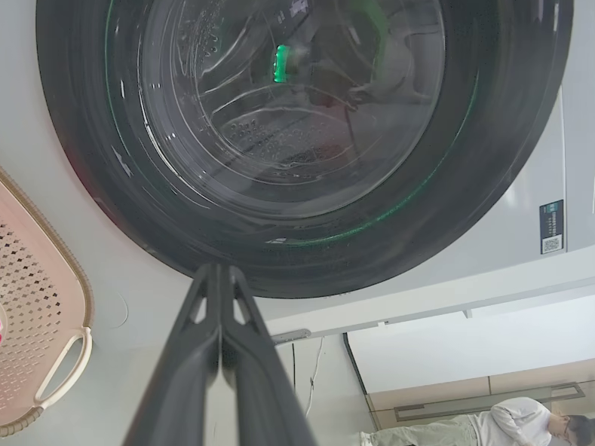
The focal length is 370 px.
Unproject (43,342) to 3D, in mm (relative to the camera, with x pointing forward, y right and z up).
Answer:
(356, -269, -130)

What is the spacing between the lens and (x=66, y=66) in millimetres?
315

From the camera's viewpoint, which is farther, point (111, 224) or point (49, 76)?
point (111, 224)

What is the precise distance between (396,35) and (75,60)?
0.306 m

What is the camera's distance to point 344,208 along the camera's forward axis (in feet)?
1.377

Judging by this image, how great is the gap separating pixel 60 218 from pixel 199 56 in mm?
266

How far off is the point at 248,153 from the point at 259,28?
0.132m

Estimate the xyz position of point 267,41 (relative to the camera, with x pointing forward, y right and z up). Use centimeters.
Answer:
(37.5, -3.0, 18.5)

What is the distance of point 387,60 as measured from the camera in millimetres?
378

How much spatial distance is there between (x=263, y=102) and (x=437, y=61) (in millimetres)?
170

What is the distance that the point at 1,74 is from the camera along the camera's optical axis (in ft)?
1.072

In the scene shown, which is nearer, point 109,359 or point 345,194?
point 345,194

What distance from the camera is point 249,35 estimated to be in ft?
1.215

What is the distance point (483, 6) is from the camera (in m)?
0.316

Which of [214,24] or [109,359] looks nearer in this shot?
[214,24]

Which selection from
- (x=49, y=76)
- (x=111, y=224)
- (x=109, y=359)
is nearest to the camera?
(x=49, y=76)

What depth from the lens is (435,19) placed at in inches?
13.70

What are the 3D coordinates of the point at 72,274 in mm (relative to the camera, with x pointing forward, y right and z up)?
(403, -266, -63)

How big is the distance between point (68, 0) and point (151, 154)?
0.163m

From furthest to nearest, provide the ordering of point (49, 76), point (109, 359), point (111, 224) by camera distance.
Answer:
point (109, 359) > point (111, 224) > point (49, 76)

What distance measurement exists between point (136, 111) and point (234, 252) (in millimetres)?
190

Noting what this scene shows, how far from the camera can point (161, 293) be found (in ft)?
1.649

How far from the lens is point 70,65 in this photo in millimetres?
317
